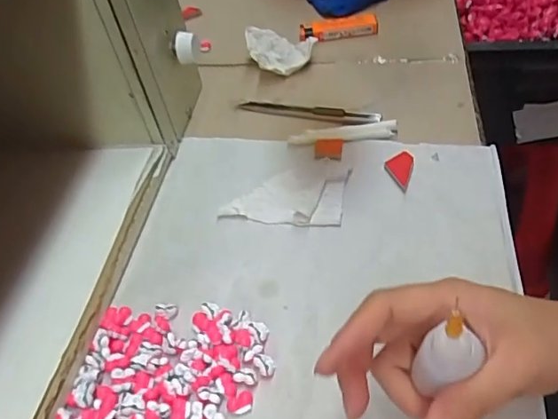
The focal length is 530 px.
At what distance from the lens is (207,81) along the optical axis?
20.00 inches

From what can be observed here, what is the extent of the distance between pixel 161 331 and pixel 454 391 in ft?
0.609

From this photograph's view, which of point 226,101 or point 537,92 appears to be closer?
point 226,101

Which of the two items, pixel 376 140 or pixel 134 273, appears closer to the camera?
pixel 134 273

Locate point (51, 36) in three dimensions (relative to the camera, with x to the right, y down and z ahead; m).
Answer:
(-0.156, -0.119, 0.374)

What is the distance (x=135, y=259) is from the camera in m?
0.379

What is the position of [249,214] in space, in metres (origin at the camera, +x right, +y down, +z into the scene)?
(-0.021, 0.004, 0.390)

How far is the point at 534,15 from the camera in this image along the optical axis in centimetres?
79.1

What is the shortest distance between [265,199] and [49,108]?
0.600ft

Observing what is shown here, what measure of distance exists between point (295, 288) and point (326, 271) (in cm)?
2.4

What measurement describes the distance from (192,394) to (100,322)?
86 millimetres

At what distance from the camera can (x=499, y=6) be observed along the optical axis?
2.654ft

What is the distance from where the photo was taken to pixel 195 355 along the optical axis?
315 mm

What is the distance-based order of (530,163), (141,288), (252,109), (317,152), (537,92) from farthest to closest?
(530,163) → (537,92) → (252,109) → (317,152) → (141,288)

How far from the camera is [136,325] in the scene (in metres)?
0.337

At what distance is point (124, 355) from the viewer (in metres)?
0.322

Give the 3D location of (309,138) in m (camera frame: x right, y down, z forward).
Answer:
(0.025, -0.059, 0.434)

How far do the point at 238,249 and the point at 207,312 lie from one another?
5.5 centimetres

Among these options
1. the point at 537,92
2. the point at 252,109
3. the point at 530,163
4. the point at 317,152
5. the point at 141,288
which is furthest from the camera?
the point at 530,163

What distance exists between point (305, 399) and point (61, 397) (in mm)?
138

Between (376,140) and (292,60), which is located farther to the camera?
(292,60)

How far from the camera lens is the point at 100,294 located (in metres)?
0.343

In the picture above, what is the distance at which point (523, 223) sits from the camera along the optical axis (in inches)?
35.15
